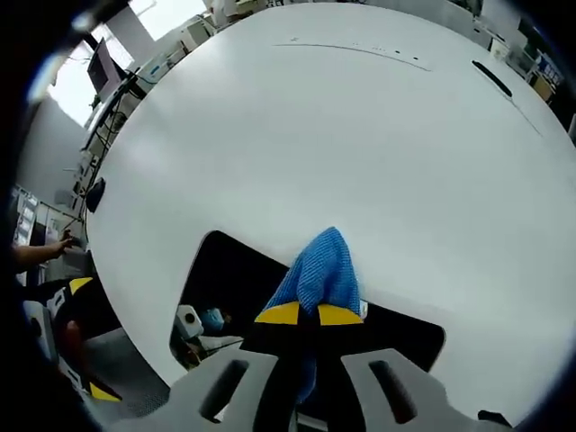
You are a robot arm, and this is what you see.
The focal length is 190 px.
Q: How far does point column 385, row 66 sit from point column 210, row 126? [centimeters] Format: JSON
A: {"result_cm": 29.0}
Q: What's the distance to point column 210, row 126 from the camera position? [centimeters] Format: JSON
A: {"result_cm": 22.2}
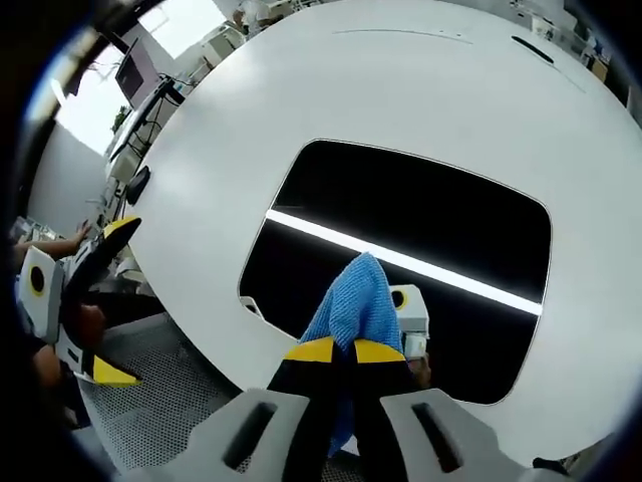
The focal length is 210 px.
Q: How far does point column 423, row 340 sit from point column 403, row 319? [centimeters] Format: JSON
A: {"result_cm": 2.1}
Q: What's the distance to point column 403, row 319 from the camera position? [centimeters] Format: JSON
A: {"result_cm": 11.7}
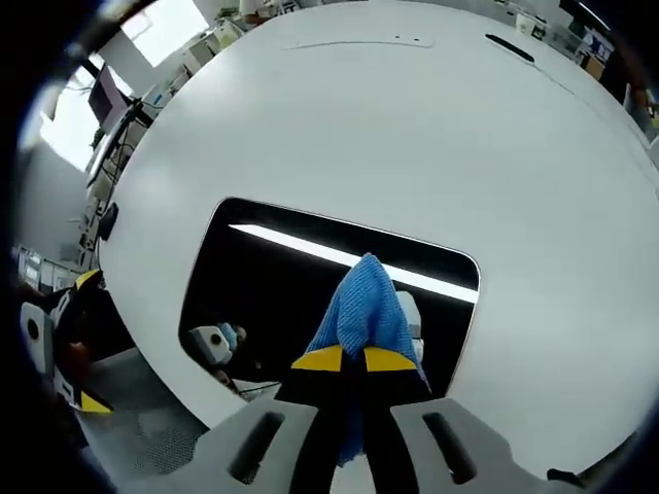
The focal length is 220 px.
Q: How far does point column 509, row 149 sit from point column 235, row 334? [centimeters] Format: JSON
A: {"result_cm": 31.0}
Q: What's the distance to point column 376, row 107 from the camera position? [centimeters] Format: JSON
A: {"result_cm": 19.6}
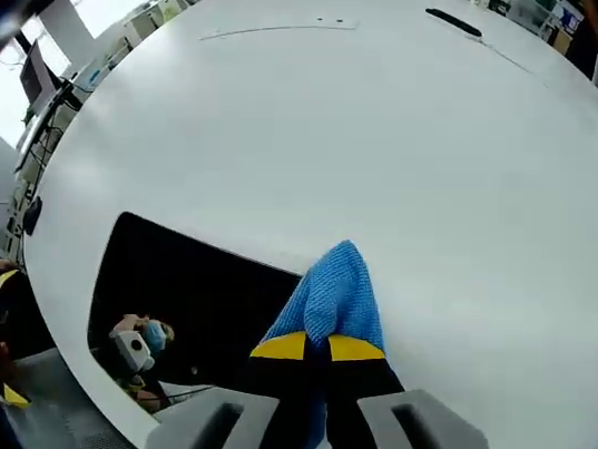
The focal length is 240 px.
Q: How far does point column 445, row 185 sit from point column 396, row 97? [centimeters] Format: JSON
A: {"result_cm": 10.2}
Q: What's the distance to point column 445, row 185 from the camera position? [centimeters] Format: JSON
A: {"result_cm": 14.9}
